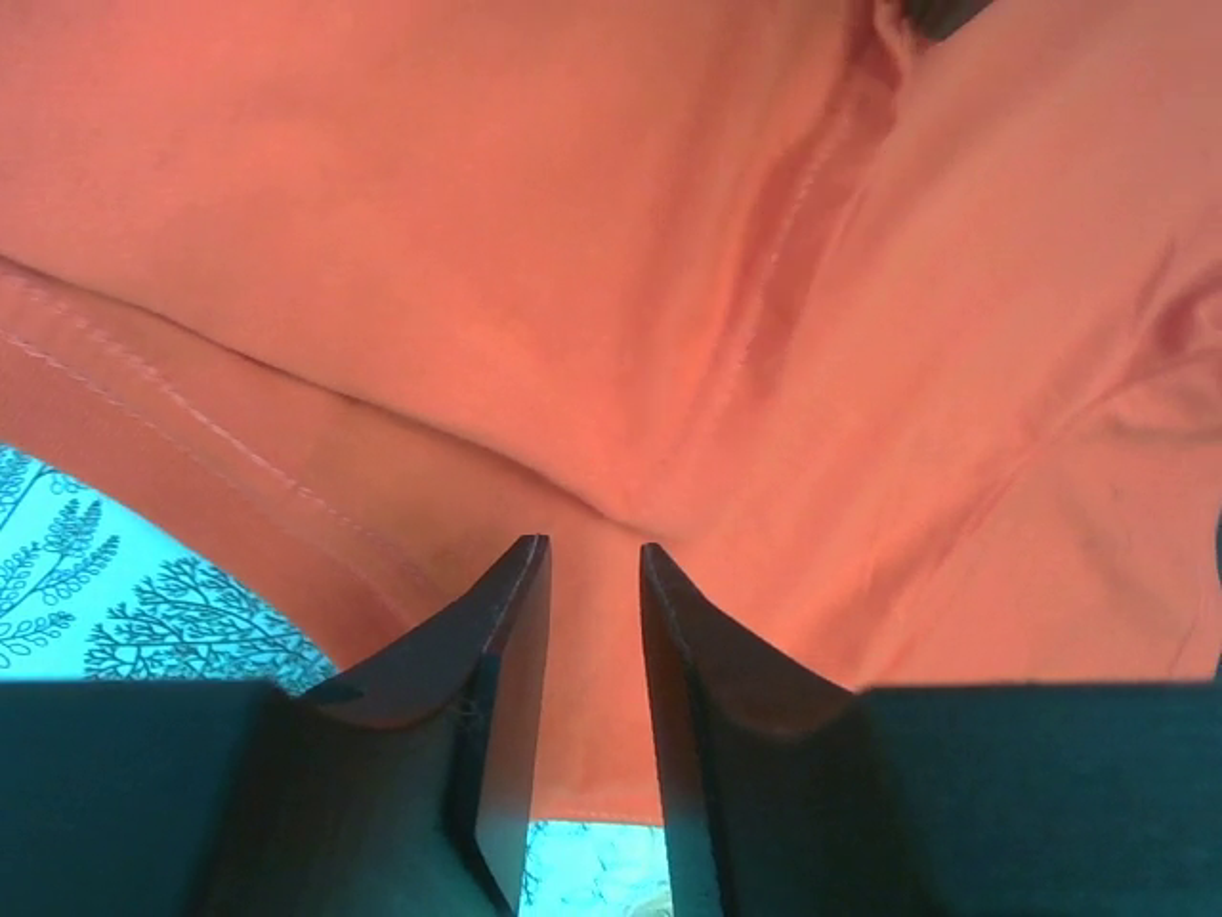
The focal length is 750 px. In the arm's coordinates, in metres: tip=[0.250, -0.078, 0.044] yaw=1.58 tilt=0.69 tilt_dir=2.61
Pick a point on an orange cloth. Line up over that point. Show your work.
Orange cloth: pixel (825, 304)
Going straight down, the gripper lands at: (540, 506)
Error right in the image ≈ 0.076 m
Error up in the image ≈ 0.044 m
Image right, in the arm's axes = (cos(yaw), sin(yaw)) = (cos(1.58), sin(1.58)) = (-0.009, 1.000)
Image up, in the arm's axes = (-sin(yaw), cos(yaw)) = (-1.000, -0.009)
Move = error right · image right + error up · image up = 0.076 · (-0.009, 1.000) + 0.044 · (-1.000, -0.009) = (-0.045, 0.076) m
Goal = tip + move = (0.250, -0.078) + (-0.045, 0.076) = (0.205, -0.002) m
Length of the move = √((-0.045)² + 0.076²) = 0.088 m
Lined up already (within 0.02 m)? 0.088 ≥ 0.02, so no
